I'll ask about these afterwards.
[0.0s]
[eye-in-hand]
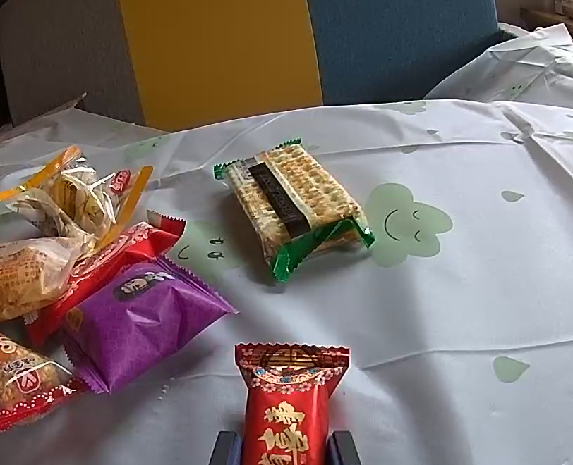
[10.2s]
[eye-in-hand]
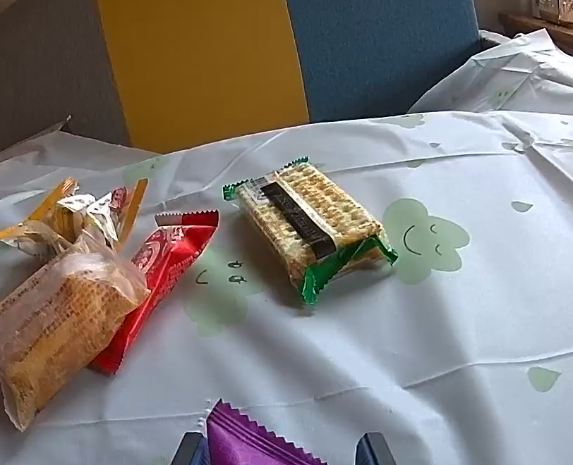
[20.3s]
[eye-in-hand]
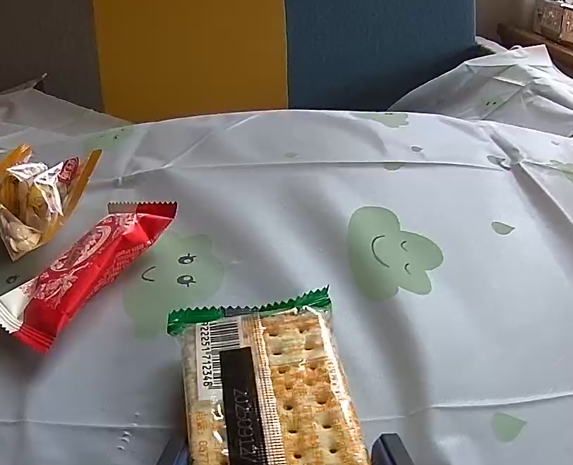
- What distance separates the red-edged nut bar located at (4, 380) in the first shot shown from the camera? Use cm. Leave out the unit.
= 12.5
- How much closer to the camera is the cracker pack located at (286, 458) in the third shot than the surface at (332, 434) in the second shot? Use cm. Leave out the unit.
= 3.0
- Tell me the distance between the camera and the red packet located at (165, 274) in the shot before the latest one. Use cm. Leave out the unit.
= 19.4
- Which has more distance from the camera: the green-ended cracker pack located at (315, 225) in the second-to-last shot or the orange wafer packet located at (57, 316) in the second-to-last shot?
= green-ended cracker pack
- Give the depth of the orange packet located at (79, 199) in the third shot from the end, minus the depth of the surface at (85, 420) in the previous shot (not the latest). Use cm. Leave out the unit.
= 9.5
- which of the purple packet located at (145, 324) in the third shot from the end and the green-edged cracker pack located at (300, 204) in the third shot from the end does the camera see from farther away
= green-edged cracker pack
